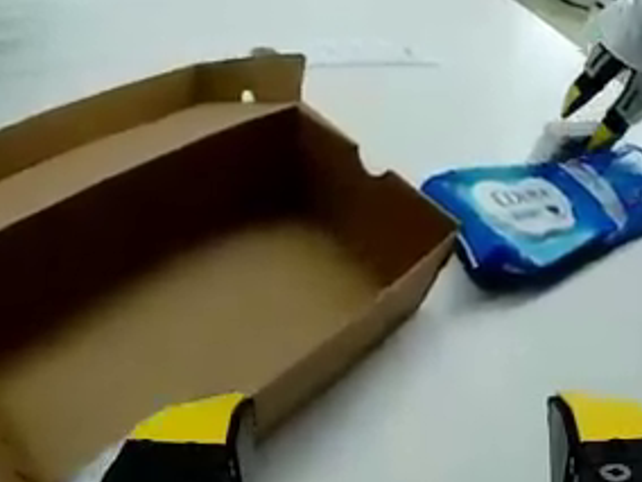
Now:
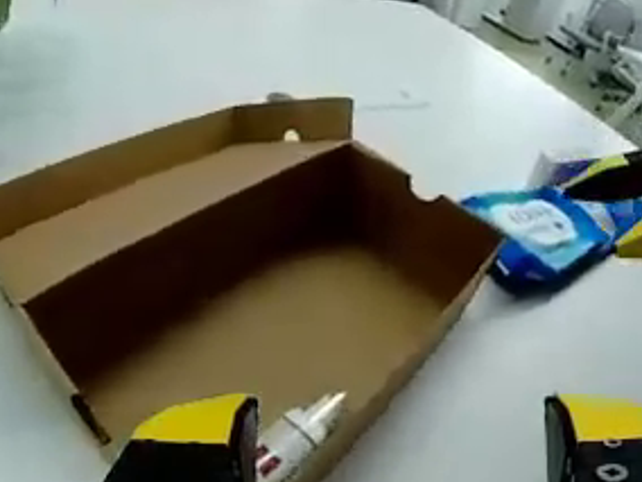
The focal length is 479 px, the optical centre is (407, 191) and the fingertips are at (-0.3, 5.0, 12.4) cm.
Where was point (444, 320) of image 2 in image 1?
[377, 310]
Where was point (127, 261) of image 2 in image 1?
[39, 232]
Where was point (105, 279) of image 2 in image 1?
[5, 253]
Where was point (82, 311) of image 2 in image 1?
out of view
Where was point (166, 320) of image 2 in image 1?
[86, 296]
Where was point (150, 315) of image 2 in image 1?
[69, 291]
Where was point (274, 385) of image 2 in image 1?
[203, 374]
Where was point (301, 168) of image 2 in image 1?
[230, 133]
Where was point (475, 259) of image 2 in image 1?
[427, 243]
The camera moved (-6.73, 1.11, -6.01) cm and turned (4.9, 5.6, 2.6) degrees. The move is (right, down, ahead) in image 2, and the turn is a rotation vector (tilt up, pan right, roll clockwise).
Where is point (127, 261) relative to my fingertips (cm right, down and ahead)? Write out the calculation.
In image 1: (39, 232)
Lens distortion: too large to triangulate
Depth by eye ~ 23.7 cm
Right of the camera ~ -15.9 cm
Down from the camera ~ 4.0 cm
From the fingertips = (right, down, depth) - fingertips = (-15.9, 4.0, 23.7) - (-0.3, 5.0, 12.4) = (-15.6, -1.0, 11.3) cm
If I closed now, would that point be between the fingertips? no
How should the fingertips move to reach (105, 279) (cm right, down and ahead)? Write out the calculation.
In image 1: (5, 253)
Lens distortion: too large to triangulate
Depth by eye ~ 22.6 cm
Right of the camera ~ -16.9 cm
Down from the camera ~ 4.9 cm
From the fingertips = (right, down, depth) - fingertips = (-16.9, 4.9, 22.6) - (-0.3, 5.0, 12.4) = (-16.6, -0.1, 10.2) cm
If I closed now, would that point be between the fingertips? no
